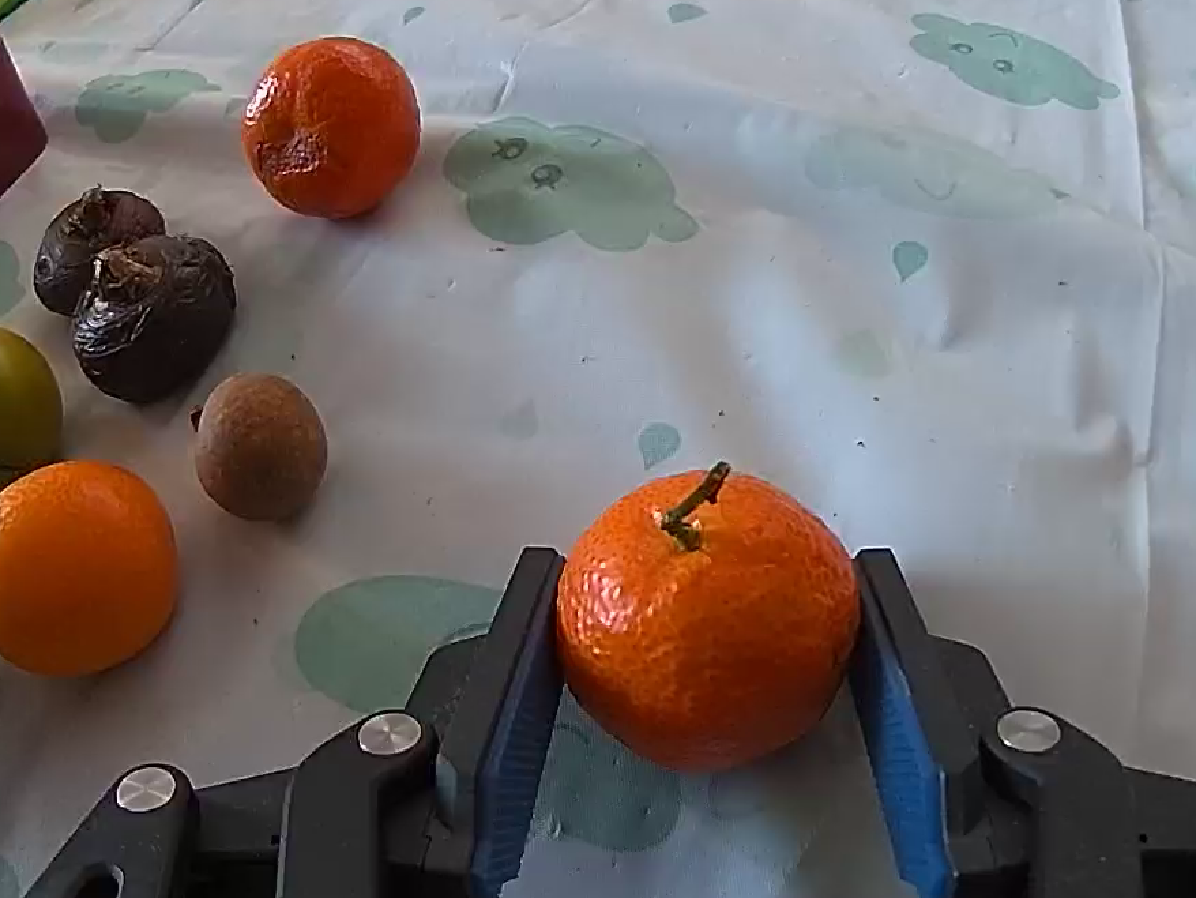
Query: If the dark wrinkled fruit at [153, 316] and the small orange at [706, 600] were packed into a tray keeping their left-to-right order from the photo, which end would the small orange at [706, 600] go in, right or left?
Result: right
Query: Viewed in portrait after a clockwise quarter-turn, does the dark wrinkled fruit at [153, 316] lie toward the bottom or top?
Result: top
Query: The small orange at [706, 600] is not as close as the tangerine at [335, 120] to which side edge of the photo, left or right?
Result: left
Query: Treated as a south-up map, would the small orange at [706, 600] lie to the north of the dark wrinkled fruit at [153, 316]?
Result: yes
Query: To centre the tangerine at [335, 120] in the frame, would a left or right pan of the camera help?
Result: left
